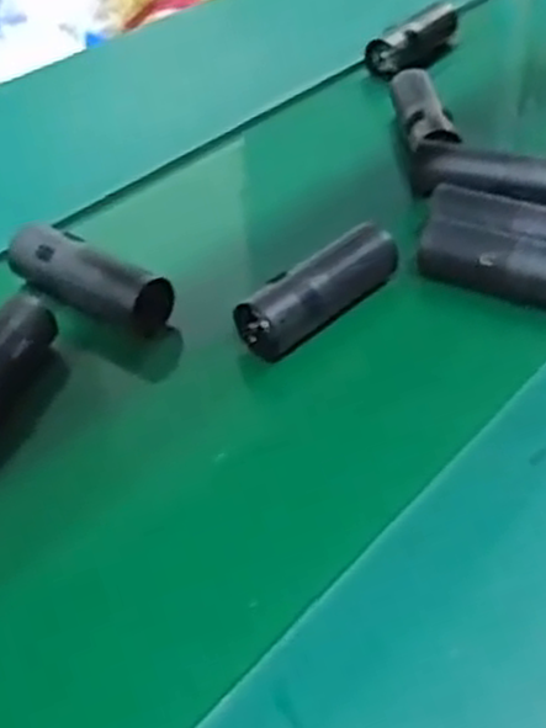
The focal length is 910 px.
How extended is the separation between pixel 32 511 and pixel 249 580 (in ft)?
0.668

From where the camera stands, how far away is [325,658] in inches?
22.17

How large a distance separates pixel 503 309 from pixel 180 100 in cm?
73.4

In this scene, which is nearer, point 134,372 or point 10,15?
point 134,372

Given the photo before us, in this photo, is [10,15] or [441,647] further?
[10,15]

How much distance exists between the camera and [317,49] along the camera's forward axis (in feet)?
4.436

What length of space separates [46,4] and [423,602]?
1906 mm

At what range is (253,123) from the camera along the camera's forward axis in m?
1.381

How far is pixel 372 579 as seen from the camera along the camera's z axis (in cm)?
62.0

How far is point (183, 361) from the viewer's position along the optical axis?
846 mm

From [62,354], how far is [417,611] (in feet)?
1.346

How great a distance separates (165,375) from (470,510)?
1.044ft

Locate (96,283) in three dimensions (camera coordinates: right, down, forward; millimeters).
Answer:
(-153, -70, 808)

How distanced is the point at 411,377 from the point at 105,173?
0.706m

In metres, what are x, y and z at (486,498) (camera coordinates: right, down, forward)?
(0.158, 0.100, 0.667)

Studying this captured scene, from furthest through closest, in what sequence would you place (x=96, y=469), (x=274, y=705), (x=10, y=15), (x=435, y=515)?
(x=10, y=15) → (x=96, y=469) → (x=435, y=515) → (x=274, y=705)

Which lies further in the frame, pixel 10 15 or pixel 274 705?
pixel 10 15

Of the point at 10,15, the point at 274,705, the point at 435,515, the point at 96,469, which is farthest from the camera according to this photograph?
the point at 10,15

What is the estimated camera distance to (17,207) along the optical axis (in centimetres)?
135.0

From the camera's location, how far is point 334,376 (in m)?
0.871

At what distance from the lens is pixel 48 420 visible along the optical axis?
791mm

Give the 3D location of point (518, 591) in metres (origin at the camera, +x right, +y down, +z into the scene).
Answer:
(0.161, 0.150, 0.588)

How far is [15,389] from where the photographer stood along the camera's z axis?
76.0 centimetres
